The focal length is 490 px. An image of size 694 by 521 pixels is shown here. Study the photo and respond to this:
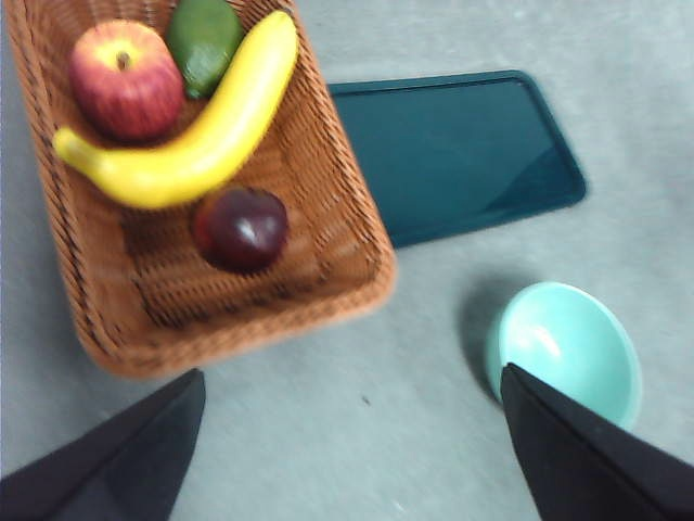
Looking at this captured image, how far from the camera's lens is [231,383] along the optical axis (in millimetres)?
338

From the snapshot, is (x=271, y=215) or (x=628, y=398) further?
(x=628, y=398)

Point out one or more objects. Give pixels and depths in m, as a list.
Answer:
- wicker basket [352, 277]: 0.348 m
- green fruit [204, 41]: 0.355 m
- plum [241, 228]: 0.302 m
- red apple [125, 79]: 0.309 m
- banana [190, 135]: 0.340 m

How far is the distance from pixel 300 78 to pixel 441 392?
0.266 meters

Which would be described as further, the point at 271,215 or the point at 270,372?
the point at 270,372

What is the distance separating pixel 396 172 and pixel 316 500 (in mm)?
272

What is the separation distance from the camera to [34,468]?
0.079 meters

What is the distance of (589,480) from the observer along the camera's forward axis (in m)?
0.084

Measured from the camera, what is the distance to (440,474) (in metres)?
0.363

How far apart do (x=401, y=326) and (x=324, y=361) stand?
0.071m

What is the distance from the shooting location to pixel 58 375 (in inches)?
12.06

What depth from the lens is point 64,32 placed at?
353 millimetres

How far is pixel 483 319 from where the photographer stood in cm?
42.2

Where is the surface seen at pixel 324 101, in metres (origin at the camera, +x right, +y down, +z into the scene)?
(-0.023, -0.120, 0.371)

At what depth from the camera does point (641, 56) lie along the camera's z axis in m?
0.641

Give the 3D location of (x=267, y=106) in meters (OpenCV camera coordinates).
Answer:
(-0.064, -0.112, 0.358)

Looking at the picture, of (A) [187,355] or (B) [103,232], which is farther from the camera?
(B) [103,232]

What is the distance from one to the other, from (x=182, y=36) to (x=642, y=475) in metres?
0.374
